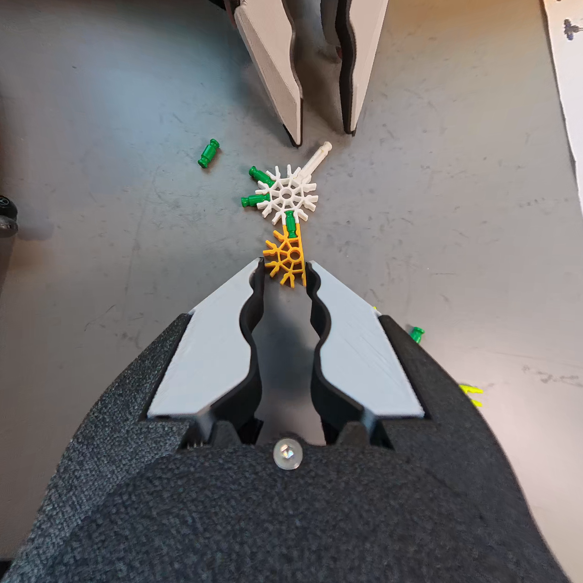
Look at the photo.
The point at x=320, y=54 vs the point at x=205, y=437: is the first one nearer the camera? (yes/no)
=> no
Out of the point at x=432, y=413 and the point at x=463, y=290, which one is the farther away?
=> point at x=463, y=290
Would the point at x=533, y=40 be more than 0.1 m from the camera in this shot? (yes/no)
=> yes
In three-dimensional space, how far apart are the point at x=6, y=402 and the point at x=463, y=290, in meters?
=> 0.273
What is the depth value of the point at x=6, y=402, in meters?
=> 0.141
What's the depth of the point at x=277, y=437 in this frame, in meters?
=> 0.144
